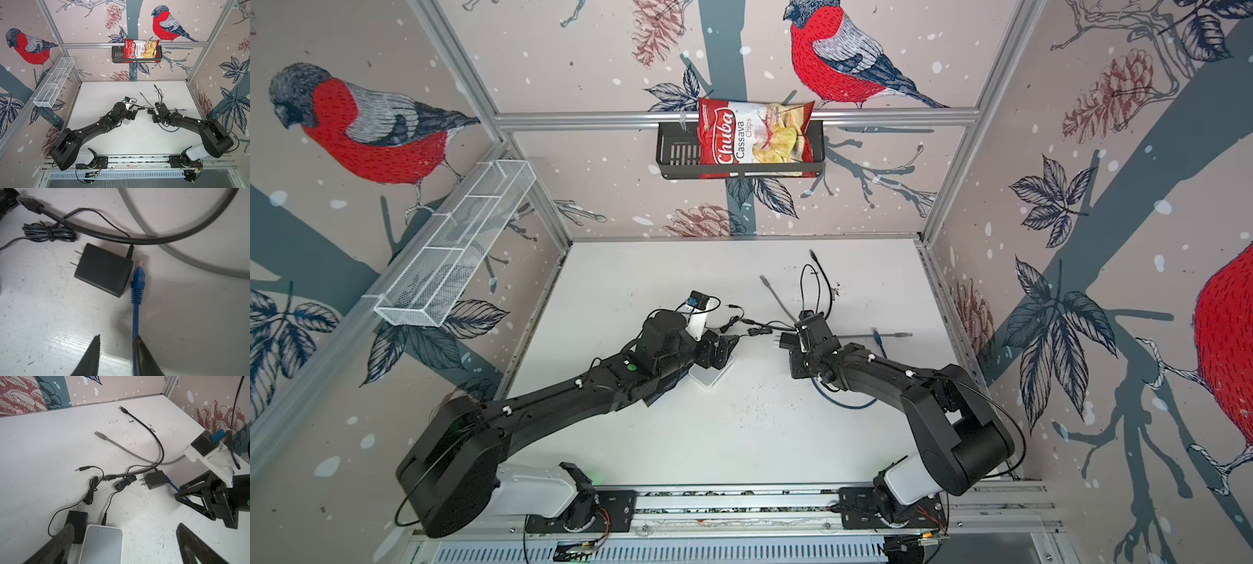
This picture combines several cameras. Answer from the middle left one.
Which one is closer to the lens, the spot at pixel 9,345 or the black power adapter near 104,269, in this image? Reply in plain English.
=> Comparing how far the spot at pixel 9,345 and the black power adapter near 104,269 are from the camera, the nearer is the black power adapter near 104,269.
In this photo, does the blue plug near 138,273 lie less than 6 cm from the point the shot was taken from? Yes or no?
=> No
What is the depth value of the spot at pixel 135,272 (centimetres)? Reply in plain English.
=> The camera sees the spot at pixel 135,272 at a depth of 11.1 cm.
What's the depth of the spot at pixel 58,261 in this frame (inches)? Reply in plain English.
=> The spot at pixel 58,261 sits 4.9 in from the camera.
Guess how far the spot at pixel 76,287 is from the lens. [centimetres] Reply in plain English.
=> From the viewpoint of this photo, the spot at pixel 76,287 is 12.2 cm away.
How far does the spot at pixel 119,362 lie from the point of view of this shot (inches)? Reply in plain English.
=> The spot at pixel 119,362 lies at roughly 4.5 in from the camera.
